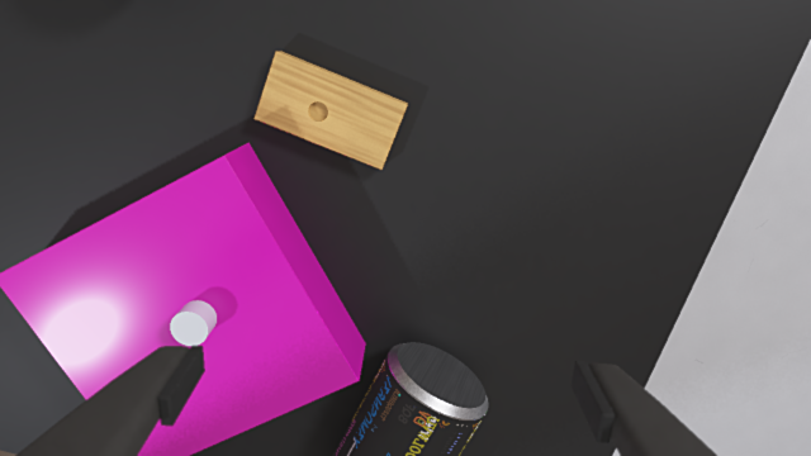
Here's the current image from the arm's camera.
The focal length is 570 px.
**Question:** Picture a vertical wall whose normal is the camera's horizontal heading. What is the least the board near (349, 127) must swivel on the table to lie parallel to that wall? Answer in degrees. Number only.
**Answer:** 22

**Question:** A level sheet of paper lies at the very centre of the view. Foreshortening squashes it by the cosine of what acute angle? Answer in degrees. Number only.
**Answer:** 17

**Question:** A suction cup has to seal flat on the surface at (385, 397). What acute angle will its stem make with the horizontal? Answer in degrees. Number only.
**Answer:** 34

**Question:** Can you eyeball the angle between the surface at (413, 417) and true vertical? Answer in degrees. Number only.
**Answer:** 71

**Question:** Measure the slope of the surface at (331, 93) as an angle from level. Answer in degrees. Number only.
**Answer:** 0

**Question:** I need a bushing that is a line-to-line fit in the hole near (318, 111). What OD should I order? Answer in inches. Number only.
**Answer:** 0.4

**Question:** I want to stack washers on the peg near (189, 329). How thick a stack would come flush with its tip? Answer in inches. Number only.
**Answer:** 0.6

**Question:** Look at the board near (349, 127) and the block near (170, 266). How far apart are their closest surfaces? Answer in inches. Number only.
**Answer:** 0.7

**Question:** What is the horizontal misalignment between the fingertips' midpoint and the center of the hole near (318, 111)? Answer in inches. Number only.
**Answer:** 2.3

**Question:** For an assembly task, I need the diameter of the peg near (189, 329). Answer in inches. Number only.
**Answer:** 0.8

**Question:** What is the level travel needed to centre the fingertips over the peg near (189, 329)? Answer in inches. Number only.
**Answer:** 5.3

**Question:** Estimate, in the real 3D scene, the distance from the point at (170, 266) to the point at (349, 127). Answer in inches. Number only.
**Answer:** 4.8

